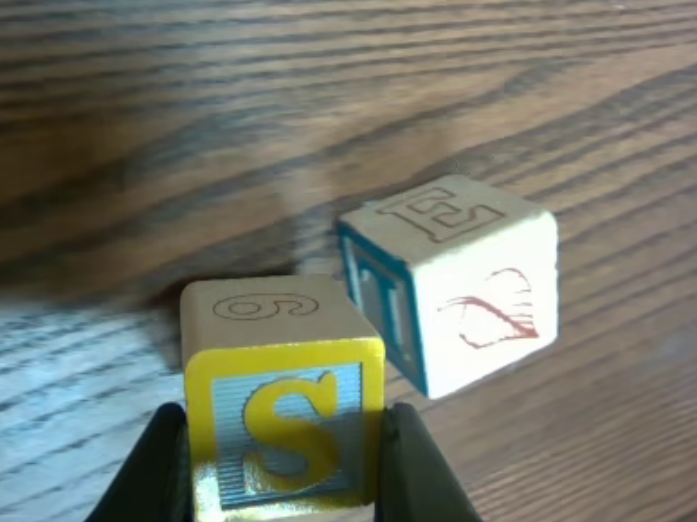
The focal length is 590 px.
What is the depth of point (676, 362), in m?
0.191
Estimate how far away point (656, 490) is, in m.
0.215
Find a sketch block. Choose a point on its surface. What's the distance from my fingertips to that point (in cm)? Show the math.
Where the fingertips would meet: pixel (270, 438), depth ≈ 9.5 cm
Sketch block: pixel (451, 245), depth ≈ 10.2 cm
Forward = object depth − fingertip depth = 10.2 − 9.5 = 0.7 cm
Right of the fingertips ≈ 3.1 cm
Down from the fingertips ≈ -3.1 cm
Total distance = √(forward² + right² + down²) = √(0.7² + 3.1² + (-3.1)²) = 4.4 cm
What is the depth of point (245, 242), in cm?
11.9
